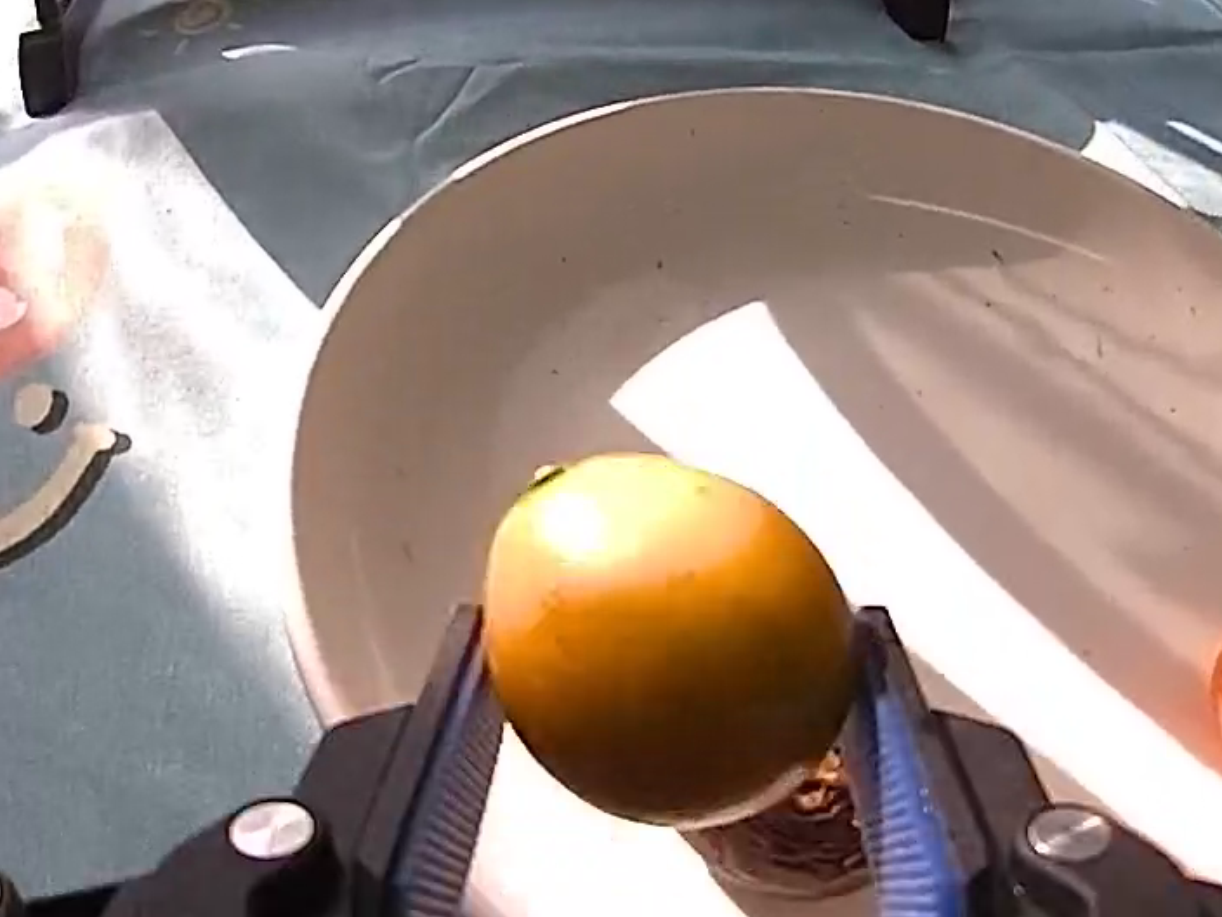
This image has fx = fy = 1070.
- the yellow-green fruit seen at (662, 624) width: 0.039 m
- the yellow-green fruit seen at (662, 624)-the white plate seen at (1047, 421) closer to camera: the yellow-green fruit
